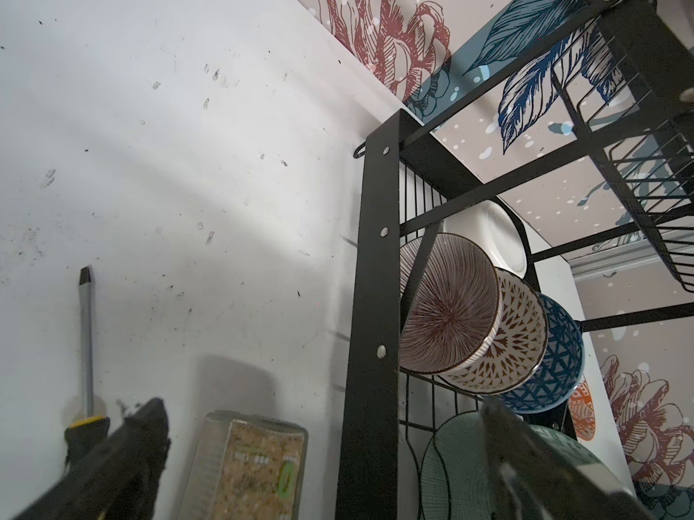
<question>What direction, left or right, puts the gripper in line with the screwdriver at [86, 335]?</question>
<answer>left</answer>
<question>If I'm looking through this camera, how far away is the screwdriver at [86, 335] in millimetres? A rough figure will do.</question>
<answer>174 mm</answer>
